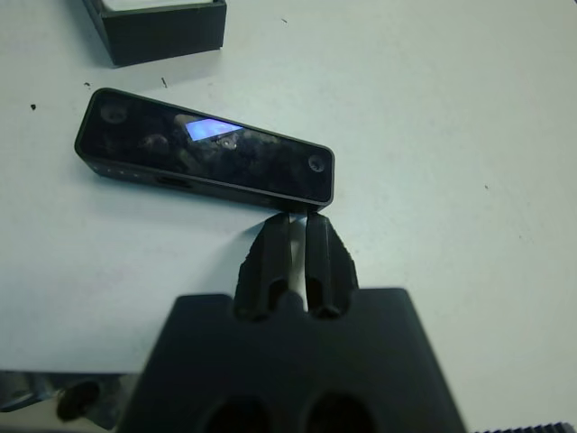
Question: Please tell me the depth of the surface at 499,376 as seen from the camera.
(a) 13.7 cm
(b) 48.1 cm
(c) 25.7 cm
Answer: a

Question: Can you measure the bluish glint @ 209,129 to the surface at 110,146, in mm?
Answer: 32 mm

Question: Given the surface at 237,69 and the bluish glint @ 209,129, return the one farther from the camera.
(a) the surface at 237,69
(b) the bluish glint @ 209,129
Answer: a

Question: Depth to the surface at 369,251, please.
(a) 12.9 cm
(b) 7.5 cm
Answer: a

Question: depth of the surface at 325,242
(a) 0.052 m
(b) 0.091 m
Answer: b

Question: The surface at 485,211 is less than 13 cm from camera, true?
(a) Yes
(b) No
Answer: b

